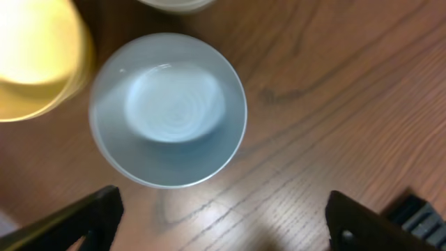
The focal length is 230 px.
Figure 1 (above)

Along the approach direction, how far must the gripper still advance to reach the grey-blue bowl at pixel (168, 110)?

131 millimeters.

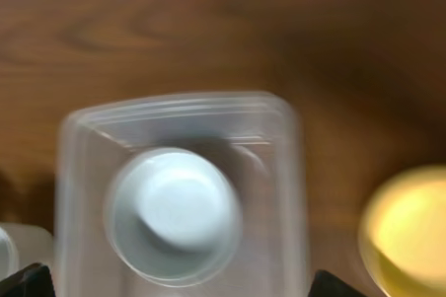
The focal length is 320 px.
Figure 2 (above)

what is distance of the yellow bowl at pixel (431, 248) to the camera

I'd estimate 281 millimeters.

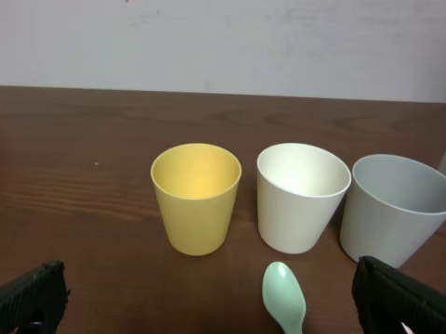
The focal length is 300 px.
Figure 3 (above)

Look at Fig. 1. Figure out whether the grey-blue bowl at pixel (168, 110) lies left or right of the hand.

Looks like left.

